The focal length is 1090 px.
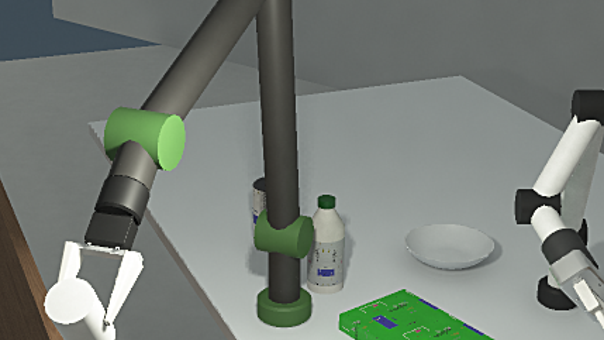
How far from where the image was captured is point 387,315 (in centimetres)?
169.5

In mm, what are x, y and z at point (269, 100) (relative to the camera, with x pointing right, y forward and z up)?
(-46, 1567, 99)

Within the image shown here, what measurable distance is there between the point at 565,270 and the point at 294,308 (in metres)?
0.456

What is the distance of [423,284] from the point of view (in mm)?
1849

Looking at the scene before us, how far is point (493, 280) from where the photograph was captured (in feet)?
6.119

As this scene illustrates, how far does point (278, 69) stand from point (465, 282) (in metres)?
0.555

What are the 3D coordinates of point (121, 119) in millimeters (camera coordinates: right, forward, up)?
(-212, 1283, 60)

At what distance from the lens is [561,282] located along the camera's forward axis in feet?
4.691

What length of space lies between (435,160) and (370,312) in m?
0.745

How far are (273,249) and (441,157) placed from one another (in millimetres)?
818

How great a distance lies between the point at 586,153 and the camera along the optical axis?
63.55 inches

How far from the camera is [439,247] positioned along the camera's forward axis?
1.972 m

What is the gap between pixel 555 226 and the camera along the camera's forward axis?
60.50 inches

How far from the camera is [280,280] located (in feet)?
5.567

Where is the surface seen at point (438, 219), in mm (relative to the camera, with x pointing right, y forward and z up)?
(264, 2095, -95)

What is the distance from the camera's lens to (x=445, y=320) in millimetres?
1680
